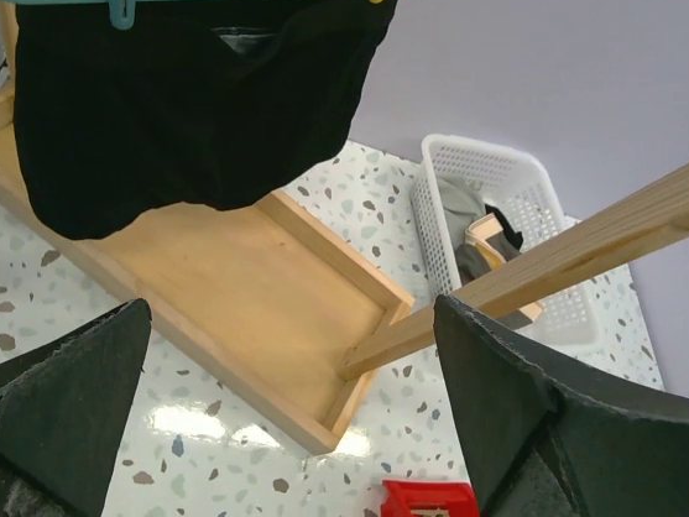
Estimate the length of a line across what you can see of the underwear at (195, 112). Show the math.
Real size ≈ 28.4 cm
Edge pixels: (14, 125), (358, 102)
Size in the image = √((358 − 14)² + (125 − 102)²) = 345 px
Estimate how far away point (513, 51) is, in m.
0.659
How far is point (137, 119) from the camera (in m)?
0.330
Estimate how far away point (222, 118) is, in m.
0.376
